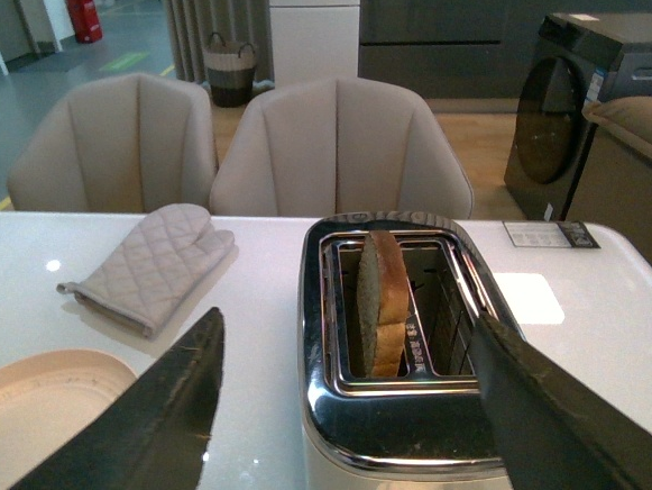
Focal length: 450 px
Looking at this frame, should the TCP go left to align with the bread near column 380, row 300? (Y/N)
N.

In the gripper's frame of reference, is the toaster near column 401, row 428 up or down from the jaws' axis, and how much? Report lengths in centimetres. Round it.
It's 15 centimetres down.

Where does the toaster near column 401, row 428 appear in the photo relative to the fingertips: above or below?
The toaster near column 401, row 428 appears below the fingertips in the photo.

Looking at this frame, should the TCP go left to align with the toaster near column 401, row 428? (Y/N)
N.

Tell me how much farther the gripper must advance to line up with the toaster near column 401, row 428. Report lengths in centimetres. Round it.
The toaster near column 401, row 428 is 8 centimetres ahead.

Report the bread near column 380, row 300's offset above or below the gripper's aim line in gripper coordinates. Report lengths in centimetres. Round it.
It's 12 centimetres down.

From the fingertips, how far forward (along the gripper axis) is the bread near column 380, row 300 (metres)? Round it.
Approx. 0.15 metres.

